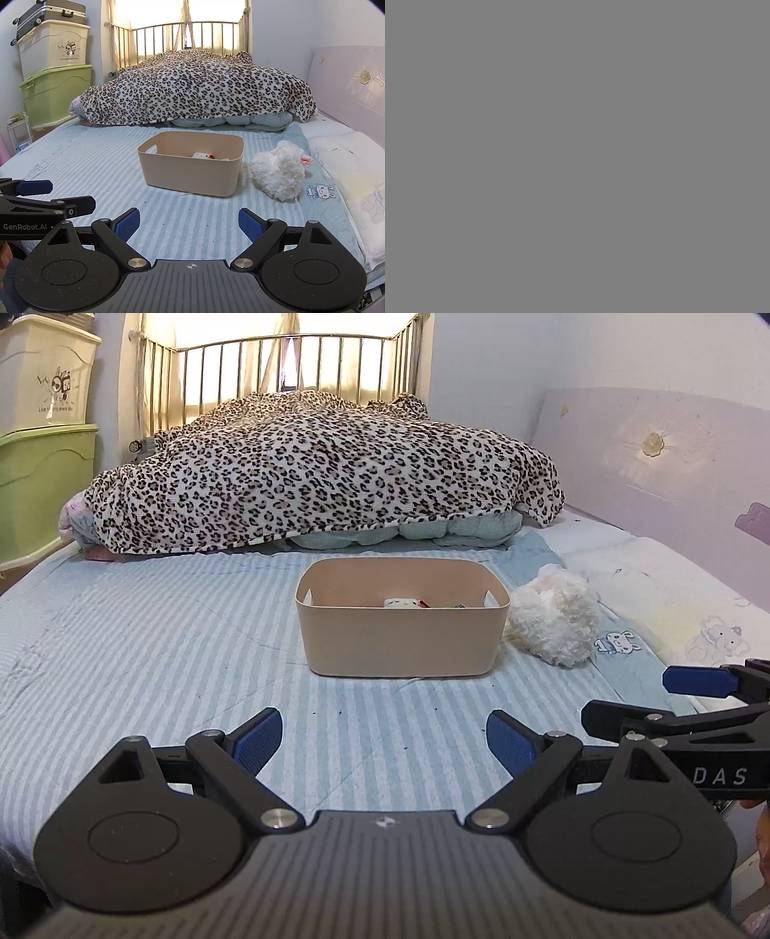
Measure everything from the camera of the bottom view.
**Question:** Hey, which is nearer the camera, point (580, 629) or the lilac headboard located at (664, 468)?
**Answer:** For point (580, 629) versus the lilac headboard located at (664, 468), closer to the camera is point (580, 629).

**Question:** I want to know how far the leopard-print blanket located at (317, 472) is from the camera. I need it in cm.
**Answer:** Along the camera's viewing axis, the leopard-print blanket located at (317, 472) is 83.7cm out.

**Question:** Less than 23cm from the camera: is that where the white fluffy plush toy located at (553, 621) is? Write 1 for yes and 0 for no.
**Answer:** 0

**Question:** Of the two, point (195, 640) and the metal rail located at (289, 362), which one is farther back?
**Answer:** In terms of distance to the camera, between point (195, 640) and the metal rail located at (289, 362) the larger belongs to the metal rail located at (289, 362).

